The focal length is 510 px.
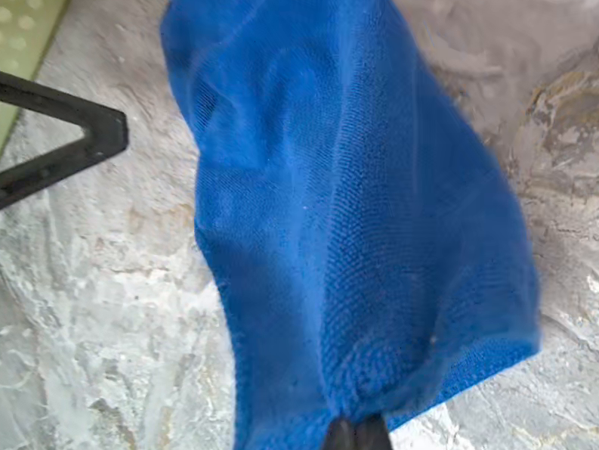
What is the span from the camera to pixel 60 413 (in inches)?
14.22

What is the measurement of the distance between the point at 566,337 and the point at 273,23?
0.616 ft

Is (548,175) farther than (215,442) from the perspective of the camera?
No

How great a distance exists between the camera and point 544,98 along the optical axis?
213mm

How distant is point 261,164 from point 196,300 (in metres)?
0.097

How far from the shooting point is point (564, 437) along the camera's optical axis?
21.2 cm

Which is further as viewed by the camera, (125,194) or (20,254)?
(20,254)

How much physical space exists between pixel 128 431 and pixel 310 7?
0.833ft

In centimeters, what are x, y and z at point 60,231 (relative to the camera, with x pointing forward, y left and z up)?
(36.6, 15.8, -0.1)

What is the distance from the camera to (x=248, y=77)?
245 mm

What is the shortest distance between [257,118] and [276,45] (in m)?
0.035

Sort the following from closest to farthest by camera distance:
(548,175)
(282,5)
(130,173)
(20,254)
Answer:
(548,175) → (282,5) → (130,173) → (20,254)

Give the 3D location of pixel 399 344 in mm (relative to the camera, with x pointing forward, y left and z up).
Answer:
(103, -20, -22)

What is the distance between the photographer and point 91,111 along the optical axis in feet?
0.667

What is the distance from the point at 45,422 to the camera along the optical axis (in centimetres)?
36.8

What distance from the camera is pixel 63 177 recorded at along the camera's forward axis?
204 mm

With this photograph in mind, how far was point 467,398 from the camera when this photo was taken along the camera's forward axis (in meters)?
0.232

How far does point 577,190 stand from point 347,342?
157 mm

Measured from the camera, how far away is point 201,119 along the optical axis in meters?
0.264

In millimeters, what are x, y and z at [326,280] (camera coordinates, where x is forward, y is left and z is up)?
(111, -6, -10)

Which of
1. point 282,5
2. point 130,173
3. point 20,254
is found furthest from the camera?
point 20,254

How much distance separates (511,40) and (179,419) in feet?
0.858

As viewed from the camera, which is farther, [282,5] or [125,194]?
[125,194]
